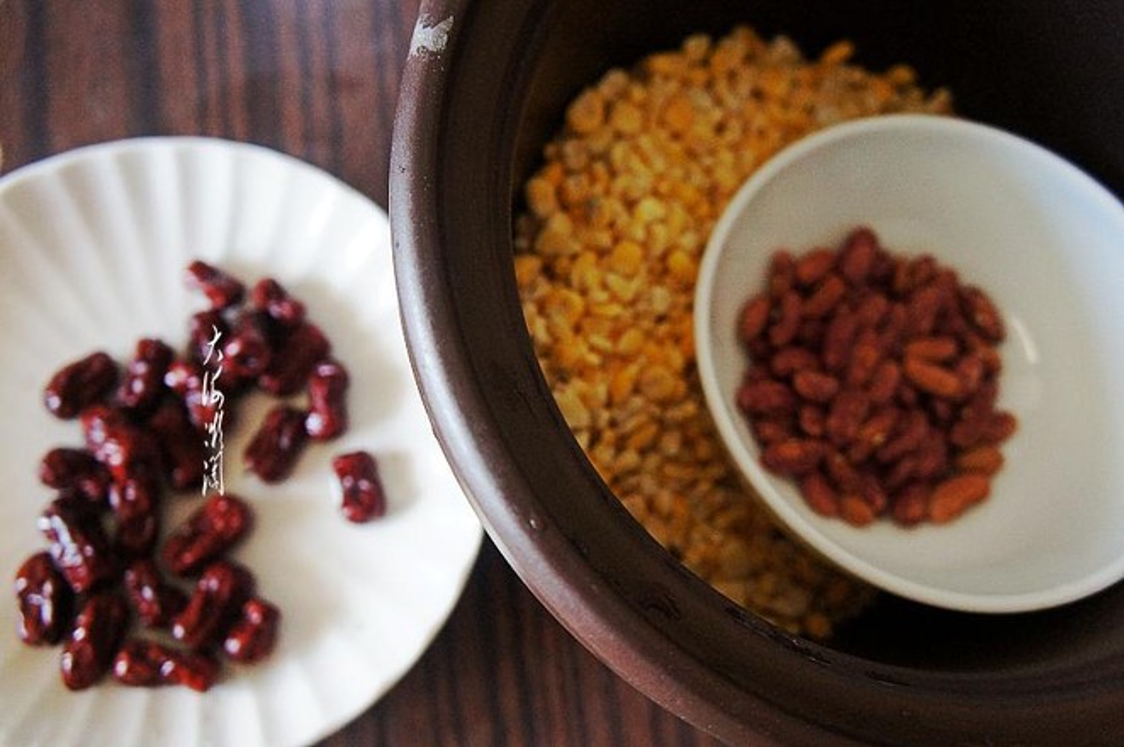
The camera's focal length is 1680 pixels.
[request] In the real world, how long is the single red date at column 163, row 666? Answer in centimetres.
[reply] It's about 2.7 centimetres long.
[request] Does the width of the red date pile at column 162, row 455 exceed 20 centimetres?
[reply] No.
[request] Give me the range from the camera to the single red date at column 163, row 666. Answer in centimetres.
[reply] About 43.0 centimetres from the camera.
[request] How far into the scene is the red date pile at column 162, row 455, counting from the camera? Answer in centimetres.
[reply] Around 44.8 centimetres.
